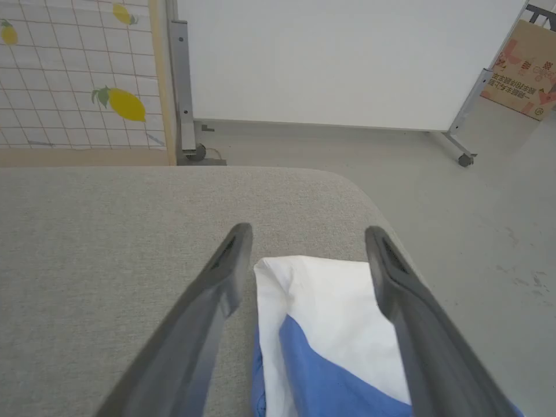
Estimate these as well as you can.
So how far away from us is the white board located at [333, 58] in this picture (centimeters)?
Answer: 91.7 cm.
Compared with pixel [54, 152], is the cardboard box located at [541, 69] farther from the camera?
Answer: Yes
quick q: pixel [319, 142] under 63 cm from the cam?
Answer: No
